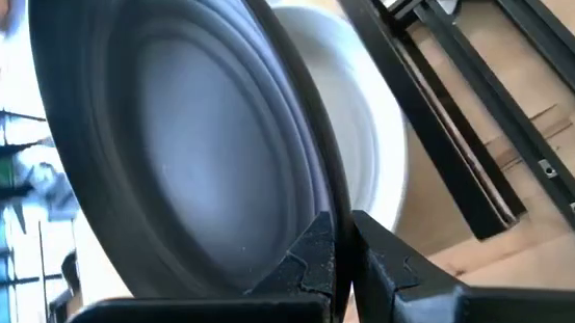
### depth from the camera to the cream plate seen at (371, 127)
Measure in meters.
0.186m

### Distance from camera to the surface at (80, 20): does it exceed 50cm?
No

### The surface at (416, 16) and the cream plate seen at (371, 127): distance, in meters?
0.202m

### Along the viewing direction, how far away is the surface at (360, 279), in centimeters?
8.2cm

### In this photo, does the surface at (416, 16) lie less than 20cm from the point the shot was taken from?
No

